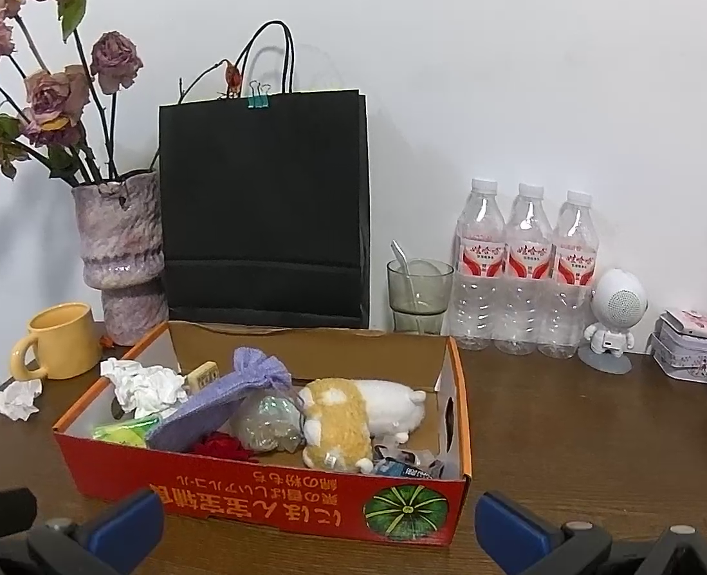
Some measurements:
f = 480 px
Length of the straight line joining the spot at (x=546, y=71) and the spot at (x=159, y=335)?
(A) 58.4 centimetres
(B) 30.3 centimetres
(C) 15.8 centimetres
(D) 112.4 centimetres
A
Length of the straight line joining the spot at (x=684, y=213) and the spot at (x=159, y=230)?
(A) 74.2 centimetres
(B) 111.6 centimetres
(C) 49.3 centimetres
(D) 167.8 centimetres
A
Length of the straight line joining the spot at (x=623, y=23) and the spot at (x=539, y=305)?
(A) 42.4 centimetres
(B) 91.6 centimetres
A
